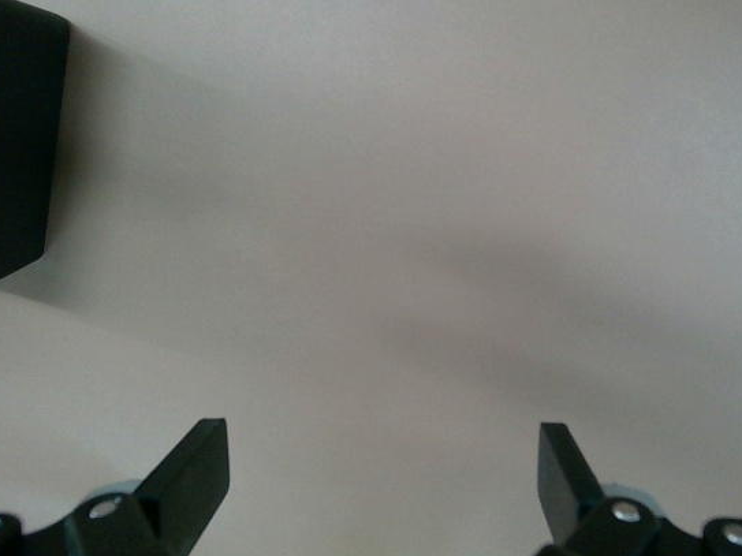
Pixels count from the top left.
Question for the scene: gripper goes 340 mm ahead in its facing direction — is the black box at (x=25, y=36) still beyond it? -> nope
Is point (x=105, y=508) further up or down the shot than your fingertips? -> down
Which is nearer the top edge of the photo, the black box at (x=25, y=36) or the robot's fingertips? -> the black box at (x=25, y=36)
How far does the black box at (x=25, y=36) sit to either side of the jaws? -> left: 28.5 cm
